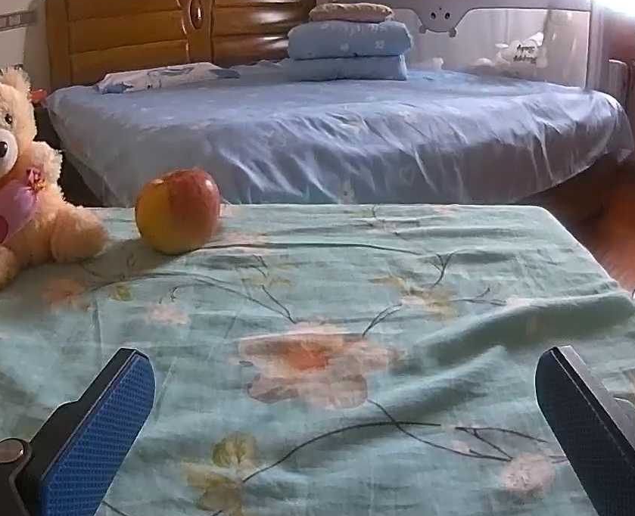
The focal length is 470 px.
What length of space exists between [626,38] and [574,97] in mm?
1261

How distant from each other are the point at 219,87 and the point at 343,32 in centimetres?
55.1

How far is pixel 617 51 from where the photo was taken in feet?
6.816

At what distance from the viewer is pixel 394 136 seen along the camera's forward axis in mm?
807

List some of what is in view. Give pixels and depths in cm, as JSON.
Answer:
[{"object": "blue-sheeted bed", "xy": [338, 132], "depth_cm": 76.2}, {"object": "apple", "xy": [177, 211], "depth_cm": 44.2}, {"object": "flowered tablecloth", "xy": [338, 306], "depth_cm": 37.7}]

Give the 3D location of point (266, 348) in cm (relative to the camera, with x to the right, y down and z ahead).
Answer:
(-3.7, 6.5, 33.1)

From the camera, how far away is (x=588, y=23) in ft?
5.060

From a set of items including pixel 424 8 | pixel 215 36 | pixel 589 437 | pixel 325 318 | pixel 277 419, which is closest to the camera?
pixel 589 437

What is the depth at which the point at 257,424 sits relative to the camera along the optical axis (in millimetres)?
265

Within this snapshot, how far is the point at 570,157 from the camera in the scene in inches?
48.62

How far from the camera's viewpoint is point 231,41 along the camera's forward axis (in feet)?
8.273

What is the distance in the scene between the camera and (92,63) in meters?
2.070

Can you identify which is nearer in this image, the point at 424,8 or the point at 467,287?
the point at 467,287

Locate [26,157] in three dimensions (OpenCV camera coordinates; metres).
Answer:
(-0.294, -0.093, 0.395)

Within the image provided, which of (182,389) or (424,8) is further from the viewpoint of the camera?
(424,8)

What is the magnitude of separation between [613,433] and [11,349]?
1.279 feet

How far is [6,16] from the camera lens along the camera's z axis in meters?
1.750

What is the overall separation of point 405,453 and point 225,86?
184.6 cm
